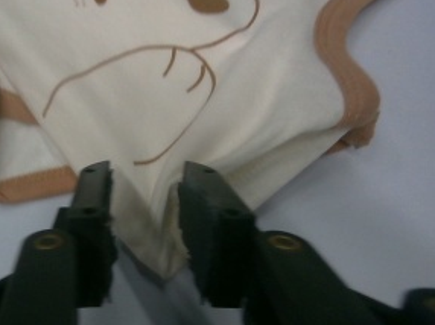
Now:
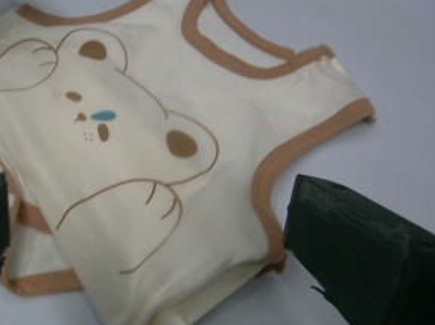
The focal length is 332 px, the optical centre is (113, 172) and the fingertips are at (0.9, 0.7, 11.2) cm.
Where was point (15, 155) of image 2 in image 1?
out of view
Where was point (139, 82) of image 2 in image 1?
out of view
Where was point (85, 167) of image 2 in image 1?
[78, 37]
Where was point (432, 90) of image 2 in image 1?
out of view
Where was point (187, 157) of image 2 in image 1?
[217, 13]
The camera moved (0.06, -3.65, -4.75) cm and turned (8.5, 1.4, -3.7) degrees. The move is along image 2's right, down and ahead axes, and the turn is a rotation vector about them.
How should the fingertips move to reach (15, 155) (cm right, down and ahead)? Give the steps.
Same point in image 1: out of view, so can't triangulate
Estimated depth ~ 21.7 cm
Right of the camera = (x - centre x) * depth / focal length = (15 - 113) * 21.7 / 332 = -6.4 cm
Down from the camera = (y - centre y) * depth / focal length = (155 - 172) * 21.7 / 332 = -1.1 cm
From the fingertips = (right, down, depth) - fingertips = (-6.4, -1.1, 21.7) - (0.9, 0.7, 11.2) = (-7.3, -1.8, 10.5) cm
Would the fingertips close on that exact spot? no
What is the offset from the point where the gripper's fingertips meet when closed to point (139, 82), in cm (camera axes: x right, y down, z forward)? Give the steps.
Same point in image 1: out of view, so can't triangulate
Estimated depth ~ 24.4 cm
Right of the camera = (x - centre x) * depth / focal length = (139 - 113) * 24.4 / 332 = 1.9 cm
Down from the camera = (y - centre y) * depth / focal length = (82 - 172) * 24.4 / 332 = -6.6 cm
From the fingertips = (right, down, depth) - fingertips = (1.9, -6.6, 24.4) - (0.9, 0.7, 11.2) = (1.0, -7.3, 13.2) cm
Would the fingertips close on that exact spot? no
